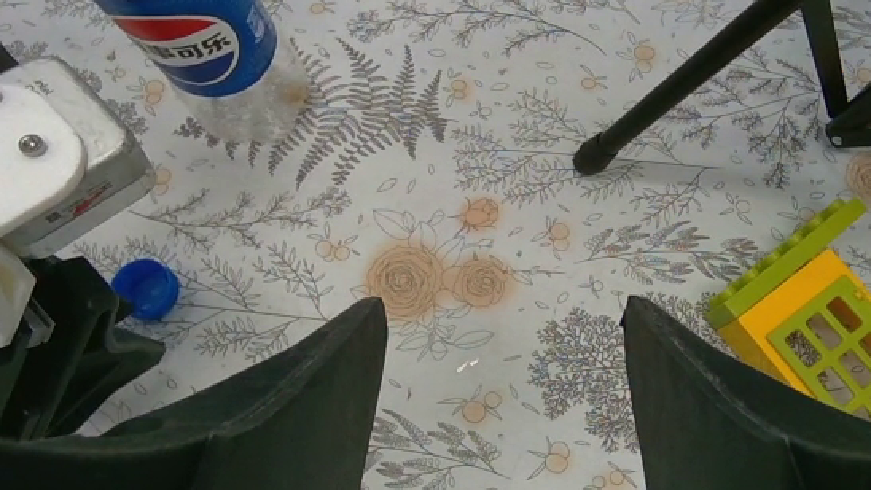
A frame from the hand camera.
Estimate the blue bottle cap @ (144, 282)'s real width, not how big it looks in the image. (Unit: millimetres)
32
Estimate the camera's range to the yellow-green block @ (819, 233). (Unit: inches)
12.5
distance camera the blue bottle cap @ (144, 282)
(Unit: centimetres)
31.5
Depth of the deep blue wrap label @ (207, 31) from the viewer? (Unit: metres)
0.261
